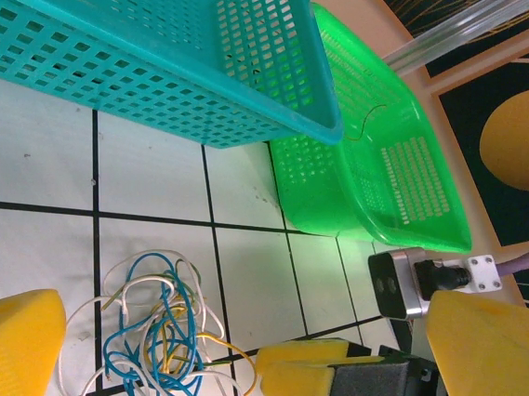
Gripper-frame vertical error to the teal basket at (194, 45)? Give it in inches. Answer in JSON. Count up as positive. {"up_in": 1.0}
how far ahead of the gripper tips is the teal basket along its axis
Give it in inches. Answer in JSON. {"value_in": 12.4}
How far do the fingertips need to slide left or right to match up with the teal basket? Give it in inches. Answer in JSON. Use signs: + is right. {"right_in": -1.9}
